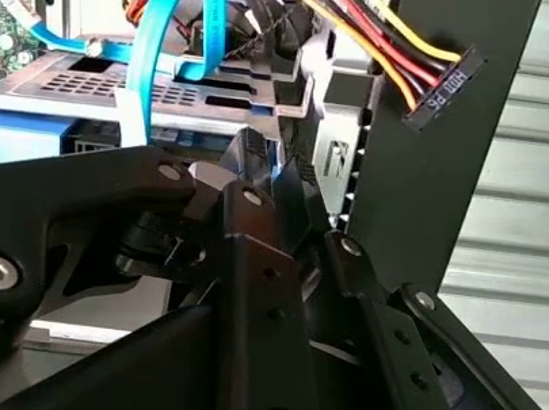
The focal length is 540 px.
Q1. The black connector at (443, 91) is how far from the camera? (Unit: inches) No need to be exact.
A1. 5 in

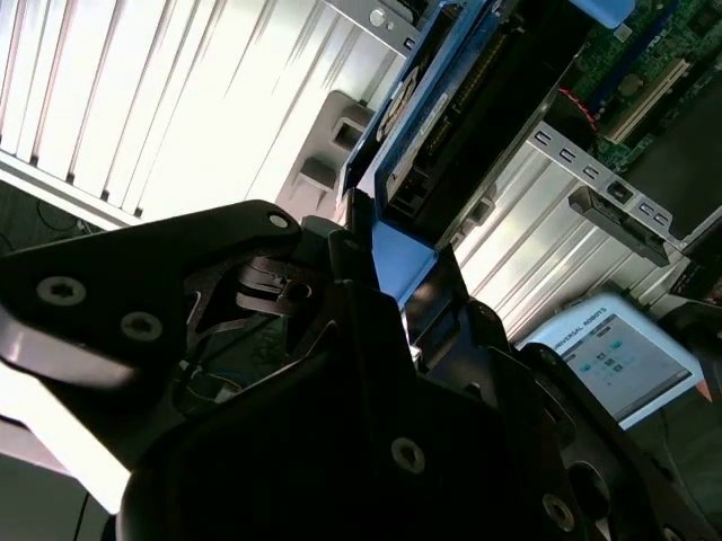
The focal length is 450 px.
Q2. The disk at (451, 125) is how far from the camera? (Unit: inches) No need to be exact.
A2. 5 in

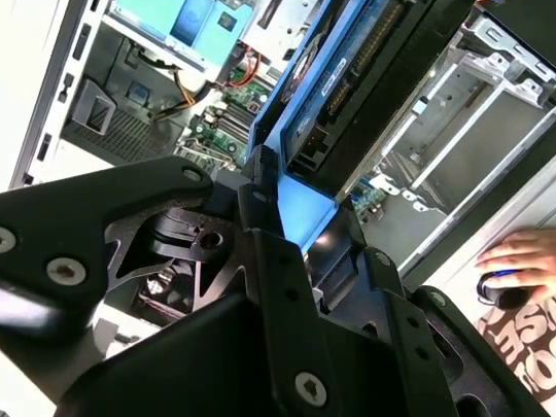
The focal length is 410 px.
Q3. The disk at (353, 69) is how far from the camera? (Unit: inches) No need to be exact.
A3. 5 in

